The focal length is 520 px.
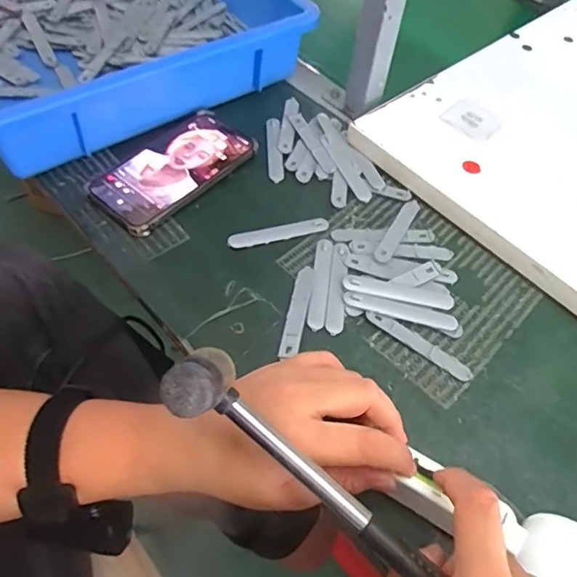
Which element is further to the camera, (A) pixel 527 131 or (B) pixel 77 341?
(A) pixel 527 131

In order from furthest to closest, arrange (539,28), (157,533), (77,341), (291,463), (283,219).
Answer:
(157,533) → (539,28) → (283,219) → (77,341) → (291,463)

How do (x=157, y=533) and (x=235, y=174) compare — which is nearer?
(x=235, y=174)

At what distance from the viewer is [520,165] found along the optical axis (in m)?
0.526

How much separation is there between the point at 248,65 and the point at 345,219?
0.665 feet

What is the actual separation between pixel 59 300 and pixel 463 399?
338 mm

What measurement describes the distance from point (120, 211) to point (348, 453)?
0.990ft

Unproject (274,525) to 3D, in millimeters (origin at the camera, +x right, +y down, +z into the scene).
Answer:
(-15, 255, 562)

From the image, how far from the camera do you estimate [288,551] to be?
23.08 inches

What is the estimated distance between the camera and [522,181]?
514mm

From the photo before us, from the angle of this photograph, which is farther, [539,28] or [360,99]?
[539,28]

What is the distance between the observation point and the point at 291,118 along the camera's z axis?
0.575 metres

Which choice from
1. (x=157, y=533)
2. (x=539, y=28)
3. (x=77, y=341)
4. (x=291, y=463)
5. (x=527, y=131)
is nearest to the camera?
(x=291, y=463)

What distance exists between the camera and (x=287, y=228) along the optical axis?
48.7 cm

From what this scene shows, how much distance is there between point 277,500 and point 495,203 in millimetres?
338

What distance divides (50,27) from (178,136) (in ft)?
0.781

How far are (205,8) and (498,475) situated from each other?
62.1 cm

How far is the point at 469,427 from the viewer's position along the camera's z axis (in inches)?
15.50

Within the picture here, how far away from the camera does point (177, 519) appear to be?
99.1 cm

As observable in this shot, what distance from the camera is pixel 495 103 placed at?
576mm

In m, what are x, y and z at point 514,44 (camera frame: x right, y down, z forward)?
(0.281, -0.303, 0.651)

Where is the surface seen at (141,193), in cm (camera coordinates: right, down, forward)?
(-13.7, -8.9, 48.9)

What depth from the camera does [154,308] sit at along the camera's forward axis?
43.2 cm
